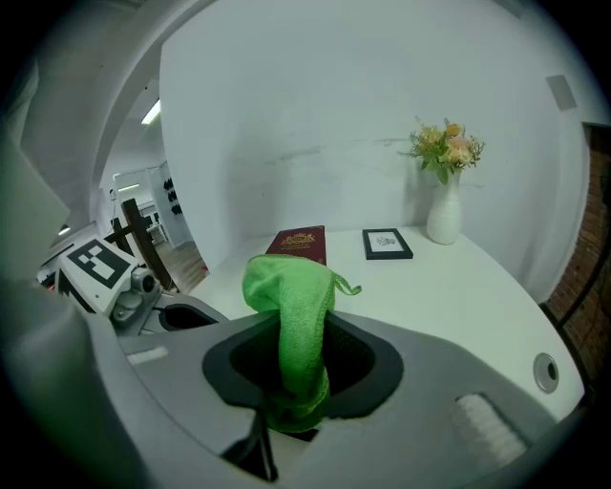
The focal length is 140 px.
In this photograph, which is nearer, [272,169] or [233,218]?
[272,169]

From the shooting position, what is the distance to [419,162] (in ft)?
1.140

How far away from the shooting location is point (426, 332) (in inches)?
5.78

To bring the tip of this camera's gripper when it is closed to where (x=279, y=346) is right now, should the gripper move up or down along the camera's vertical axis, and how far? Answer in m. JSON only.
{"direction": "down", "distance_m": 0.019}

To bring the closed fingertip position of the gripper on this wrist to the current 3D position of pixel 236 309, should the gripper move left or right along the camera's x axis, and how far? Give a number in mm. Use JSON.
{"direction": "left", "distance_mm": 133}

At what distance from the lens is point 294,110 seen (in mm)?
357

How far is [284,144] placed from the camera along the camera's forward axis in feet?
1.360

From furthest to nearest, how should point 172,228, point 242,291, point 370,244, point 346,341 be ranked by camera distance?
point 172,228 > point 370,244 > point 242,291 > point 346,341

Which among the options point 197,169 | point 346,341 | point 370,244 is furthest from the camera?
point 197,169

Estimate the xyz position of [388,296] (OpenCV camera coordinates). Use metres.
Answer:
(0.144, 0.096, 0.224)

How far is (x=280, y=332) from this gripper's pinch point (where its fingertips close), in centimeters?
2.3

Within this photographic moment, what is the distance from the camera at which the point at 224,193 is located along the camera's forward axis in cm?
54.0

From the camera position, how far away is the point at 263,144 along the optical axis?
425 millimetres

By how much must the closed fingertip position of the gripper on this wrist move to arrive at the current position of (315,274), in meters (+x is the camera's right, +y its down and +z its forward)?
(0.014, -0.028, 0.001)

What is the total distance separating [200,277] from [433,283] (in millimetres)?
2483

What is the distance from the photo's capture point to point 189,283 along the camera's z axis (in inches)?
69.25

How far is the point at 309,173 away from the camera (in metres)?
0.441

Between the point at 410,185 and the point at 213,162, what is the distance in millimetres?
732

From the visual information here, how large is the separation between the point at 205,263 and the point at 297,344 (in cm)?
92.3

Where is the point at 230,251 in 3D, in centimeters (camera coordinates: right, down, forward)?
(-37.4, 4.9, 67.1)

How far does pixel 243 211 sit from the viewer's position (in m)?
0.556

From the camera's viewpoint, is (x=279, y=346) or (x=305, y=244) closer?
(x=279, y=346)

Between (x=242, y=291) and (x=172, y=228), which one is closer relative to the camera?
(x=242, y=291)

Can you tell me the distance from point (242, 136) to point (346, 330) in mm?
605

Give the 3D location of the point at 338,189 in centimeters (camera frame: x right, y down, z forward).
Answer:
(10.6, -16.9, 44.5)

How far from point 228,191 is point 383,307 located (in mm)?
631

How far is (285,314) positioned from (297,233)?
0.350 meters
